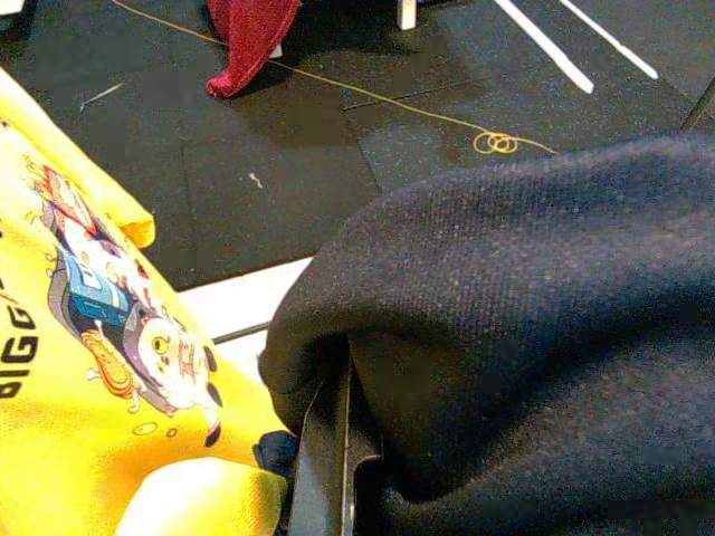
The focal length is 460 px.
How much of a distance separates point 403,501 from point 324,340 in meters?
0.028

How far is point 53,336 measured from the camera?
0.733 feet

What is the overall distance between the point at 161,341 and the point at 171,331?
0.92 inches

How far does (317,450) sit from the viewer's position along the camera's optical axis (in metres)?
0.071

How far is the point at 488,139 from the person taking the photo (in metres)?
1.169

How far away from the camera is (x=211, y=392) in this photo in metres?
0.377

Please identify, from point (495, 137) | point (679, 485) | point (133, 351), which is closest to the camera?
point (679, 485)

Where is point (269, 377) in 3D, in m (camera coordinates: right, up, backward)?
(-0.019, -0.024, -0.098)

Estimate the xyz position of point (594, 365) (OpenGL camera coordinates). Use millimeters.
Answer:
(30, -13, -57)

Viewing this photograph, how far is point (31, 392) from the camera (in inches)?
7.92

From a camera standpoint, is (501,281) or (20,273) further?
(20,273)

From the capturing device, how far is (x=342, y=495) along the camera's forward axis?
62 mm

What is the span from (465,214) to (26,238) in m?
0.261

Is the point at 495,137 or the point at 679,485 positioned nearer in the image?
the point at 679,485

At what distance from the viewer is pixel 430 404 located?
0.203 feet

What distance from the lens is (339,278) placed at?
0.229ft

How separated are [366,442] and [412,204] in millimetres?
36

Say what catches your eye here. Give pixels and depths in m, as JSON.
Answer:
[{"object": "navy cloth", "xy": [525, 323], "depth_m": 0.053}]
